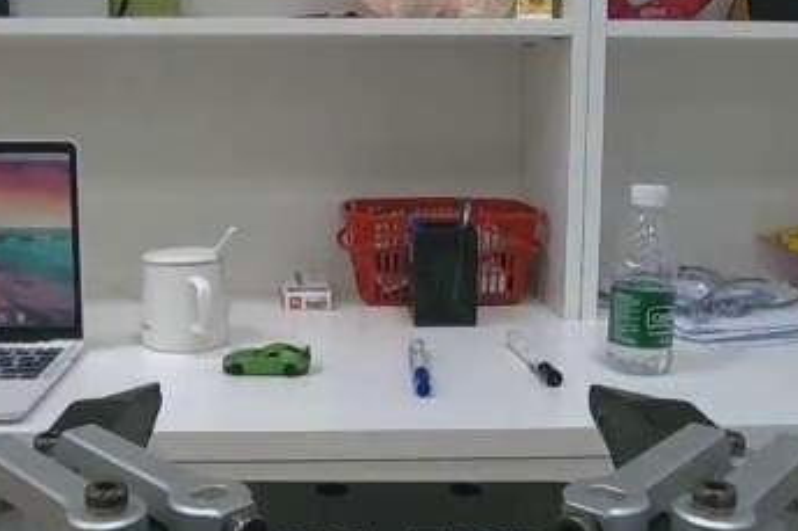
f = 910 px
the white mug depth value: 90 cm
which farther the red basket vs the blue pen located at (418, 348): The red basket
the white mug physical width: 8 cm
